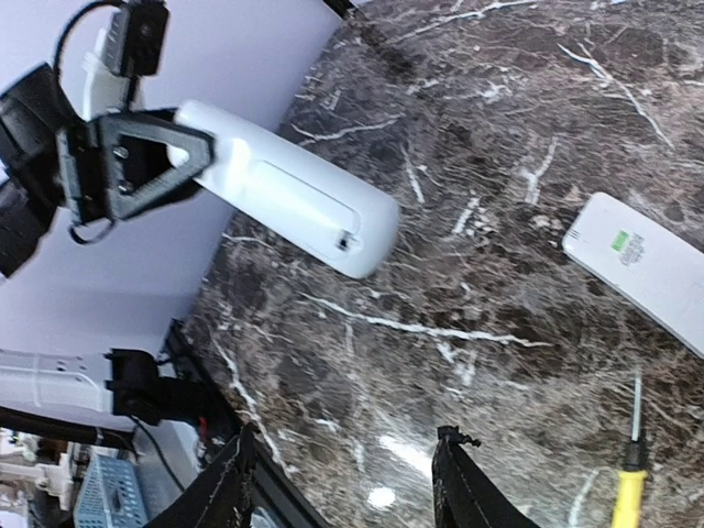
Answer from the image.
offset from gripper axis to the long white plastic remote control - Right by 20 centimetres / up by 1 centimetre.
the long white plastic remote control approach depth from fingertips - 11 centimetres.
